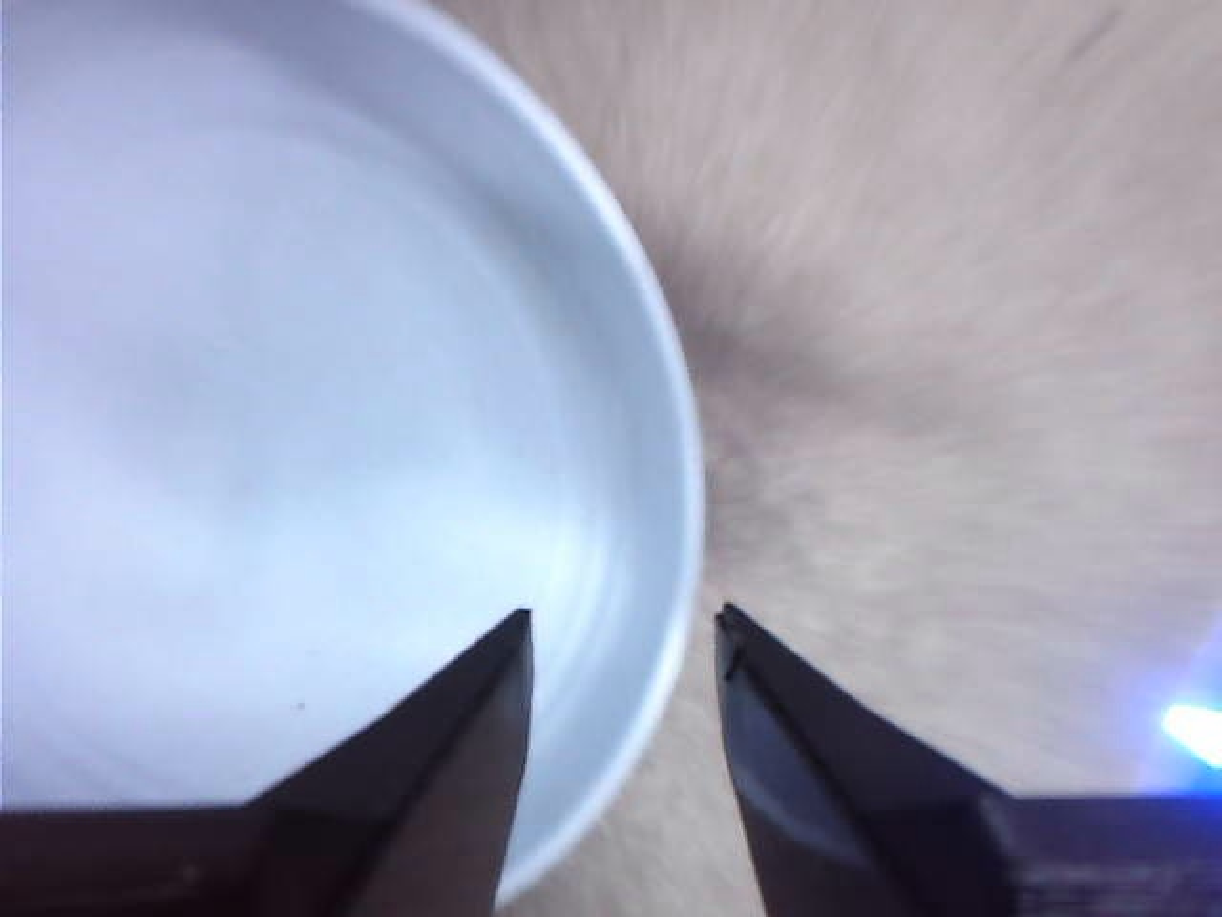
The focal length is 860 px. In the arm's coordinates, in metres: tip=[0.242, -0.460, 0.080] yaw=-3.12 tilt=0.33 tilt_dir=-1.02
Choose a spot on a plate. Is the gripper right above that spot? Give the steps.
Plate: pixel (350, 392)
Going straight down, the gripper lands at: (669, 599)
Gap right in the image ≈ -0.070 m
Gap up in the image ≈ 0.041 m
Image right, in the arm's axes = (cos(yaw), sin(yaw)) = (cos(-3.12), sin(-3.12)) = (-1.000, -0.022)
Image up, in the arm's axes = (-sin(yaw), cos(yaw)) = (0.022, -1.000)
Move = gap right * image right + gap up * image up = -0.070 * (-1.000, -0.022) + 0.041 * (0.022, -1.000) = (0.071, -0.039) m
Goal = tip + move = (0.242, -0.460) + (0.071, -0.039) = (0.313, -0.499) m
Length of the move = sqrt(0.071^2 + (-0.039)^2) = 0.081 m
Lined up (within 0.02 m)? 0.081 >= 0.02, so no
